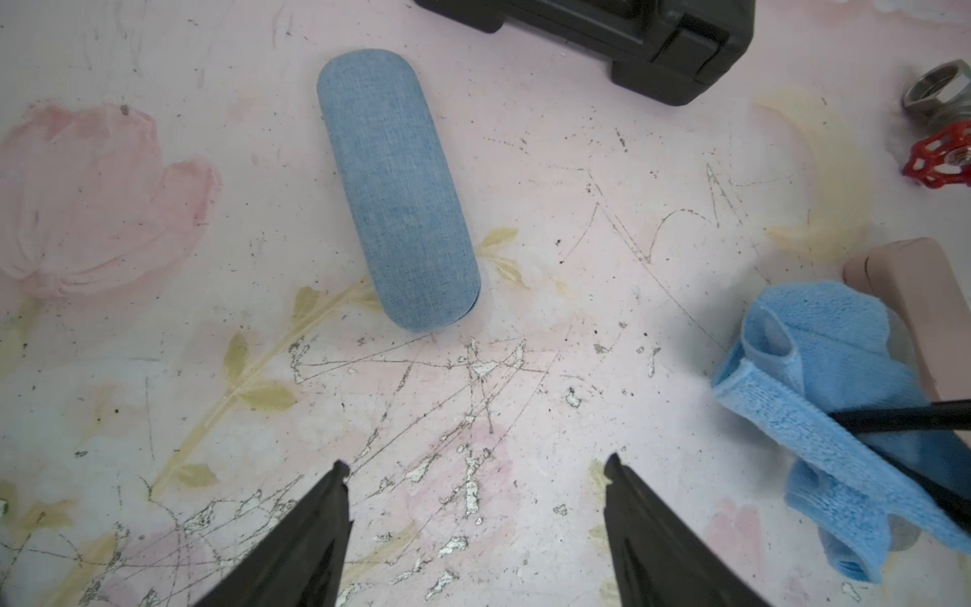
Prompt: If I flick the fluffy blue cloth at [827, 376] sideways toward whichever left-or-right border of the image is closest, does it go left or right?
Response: Right

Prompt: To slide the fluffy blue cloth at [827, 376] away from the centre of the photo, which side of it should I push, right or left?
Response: Left

